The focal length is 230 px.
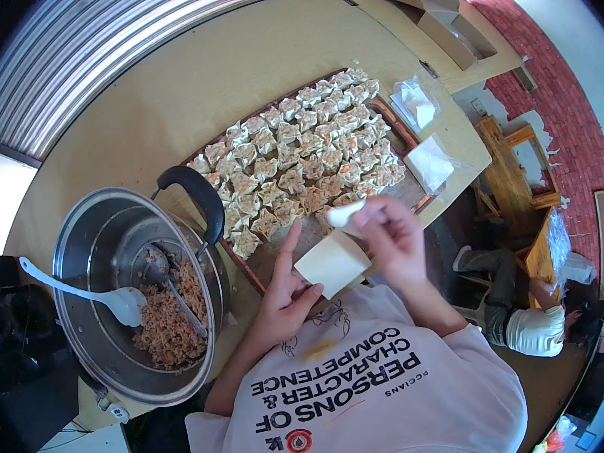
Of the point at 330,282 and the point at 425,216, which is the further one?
the point at 425,216

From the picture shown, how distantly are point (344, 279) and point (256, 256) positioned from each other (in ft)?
0.417

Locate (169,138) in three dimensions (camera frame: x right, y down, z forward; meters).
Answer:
(-0.240, -0.160, 0.346)

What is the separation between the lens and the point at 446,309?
0.276 meters

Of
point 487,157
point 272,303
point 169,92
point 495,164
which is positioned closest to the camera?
point 272,303

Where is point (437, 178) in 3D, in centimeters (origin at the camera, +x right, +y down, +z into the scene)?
(23.3, -8.5, 34.5)

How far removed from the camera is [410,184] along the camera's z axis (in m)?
0.361

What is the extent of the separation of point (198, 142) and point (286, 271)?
259mm

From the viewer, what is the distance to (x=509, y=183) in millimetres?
1102

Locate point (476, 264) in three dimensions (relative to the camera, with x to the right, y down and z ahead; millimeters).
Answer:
(1205, 256, 1256)

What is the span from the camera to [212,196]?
0.646ft

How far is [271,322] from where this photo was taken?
0.257 meters

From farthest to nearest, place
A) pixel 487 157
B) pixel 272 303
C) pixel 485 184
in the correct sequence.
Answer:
pixel 485 184, pixel 487 157, pixel 272 303

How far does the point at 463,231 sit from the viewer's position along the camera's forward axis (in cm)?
145.2

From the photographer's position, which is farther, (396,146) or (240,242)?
(396,146)

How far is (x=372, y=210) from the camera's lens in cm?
23.5

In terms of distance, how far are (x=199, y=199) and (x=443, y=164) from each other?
38.5 centimetres

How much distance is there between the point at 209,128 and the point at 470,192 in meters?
1.782

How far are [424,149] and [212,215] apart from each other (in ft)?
1.125

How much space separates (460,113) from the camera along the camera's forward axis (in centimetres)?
40.4

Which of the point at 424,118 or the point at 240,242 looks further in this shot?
the point at 424,118

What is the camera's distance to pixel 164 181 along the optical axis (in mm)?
199

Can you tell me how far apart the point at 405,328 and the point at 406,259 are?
0.316 feet
